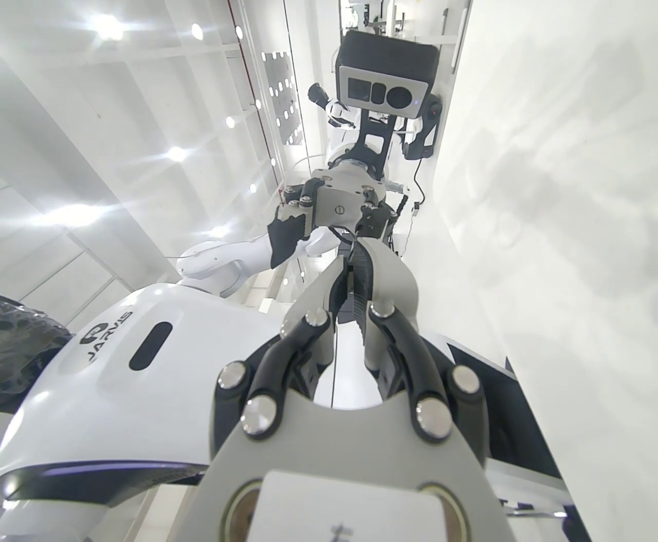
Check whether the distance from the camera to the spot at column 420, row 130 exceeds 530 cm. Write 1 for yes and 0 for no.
0
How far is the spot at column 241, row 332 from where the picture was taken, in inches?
15.6 in
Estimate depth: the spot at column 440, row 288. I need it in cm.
257.0 cm
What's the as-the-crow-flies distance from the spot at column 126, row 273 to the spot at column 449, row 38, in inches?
221.4 in
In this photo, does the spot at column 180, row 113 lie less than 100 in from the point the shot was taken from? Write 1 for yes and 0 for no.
0
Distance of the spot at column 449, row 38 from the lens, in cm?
214.3 cm
